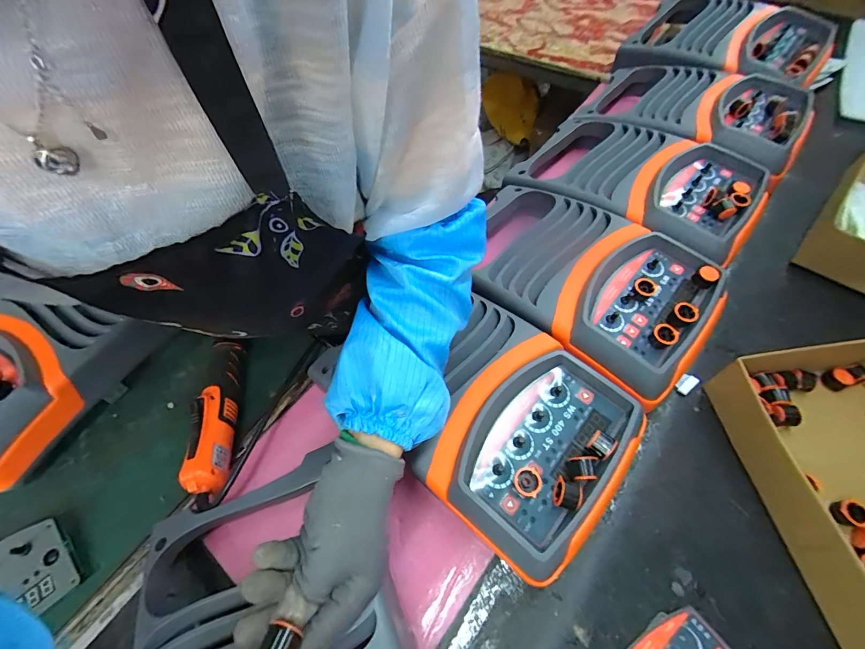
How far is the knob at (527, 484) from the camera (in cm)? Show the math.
Edge pixels: (528, 465), (528, 498)
Physical span ≈ 2.8 cm
Span in the image = 498 − 465 = 33 px
Focal length ≈ 370 px
Depth = focal length × physical span ÷ span in the image = 370 × 2.8 ÷ 33 = 31.4 cm
